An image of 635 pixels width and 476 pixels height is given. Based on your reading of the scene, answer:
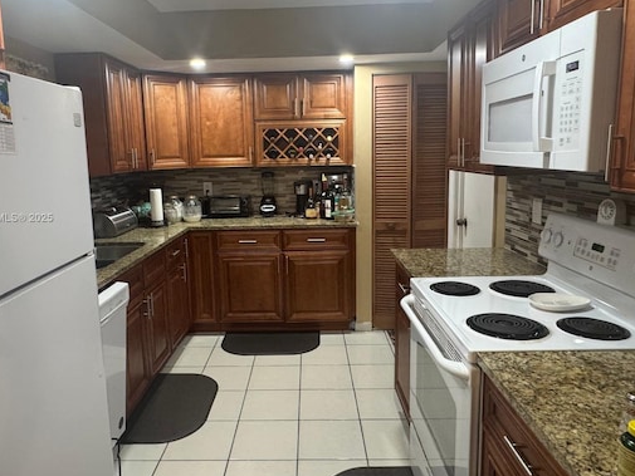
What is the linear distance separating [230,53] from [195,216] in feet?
4.47

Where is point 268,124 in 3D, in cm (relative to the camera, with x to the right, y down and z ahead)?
(-41, -94, 363)

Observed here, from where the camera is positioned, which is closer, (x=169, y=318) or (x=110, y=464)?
(x=110, y=464)

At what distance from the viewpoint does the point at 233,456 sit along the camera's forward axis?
2236 mm

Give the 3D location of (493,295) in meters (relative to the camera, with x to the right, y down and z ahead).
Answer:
(0.65, 0.21, 1.72)

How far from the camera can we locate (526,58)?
4.95ft

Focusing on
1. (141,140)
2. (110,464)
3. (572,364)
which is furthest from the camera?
(141,140)

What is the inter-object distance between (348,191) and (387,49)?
123cm

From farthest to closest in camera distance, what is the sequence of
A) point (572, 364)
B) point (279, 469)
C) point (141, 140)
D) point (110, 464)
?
point (141, 140) → point (279, 469) → point (110, 464) → point (572, 364)

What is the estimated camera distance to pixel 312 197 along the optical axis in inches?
155

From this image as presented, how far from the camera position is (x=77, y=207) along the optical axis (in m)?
1.24

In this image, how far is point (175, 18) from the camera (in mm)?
3108

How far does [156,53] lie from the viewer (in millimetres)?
2943

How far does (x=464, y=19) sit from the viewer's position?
2220 millimetres

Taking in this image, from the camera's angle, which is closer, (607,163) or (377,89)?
(607,163)

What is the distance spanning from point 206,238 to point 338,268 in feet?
3.56

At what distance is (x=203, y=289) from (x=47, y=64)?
6.33 feet

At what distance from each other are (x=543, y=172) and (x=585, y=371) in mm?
1129

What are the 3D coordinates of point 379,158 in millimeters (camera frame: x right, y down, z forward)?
(471, -617, 3469)

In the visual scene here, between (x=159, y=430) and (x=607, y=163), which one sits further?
(x=159, y=430)

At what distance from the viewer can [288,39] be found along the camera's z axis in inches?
125

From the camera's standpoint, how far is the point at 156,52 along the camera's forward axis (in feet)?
9.67

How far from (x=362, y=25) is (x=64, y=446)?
3.07m
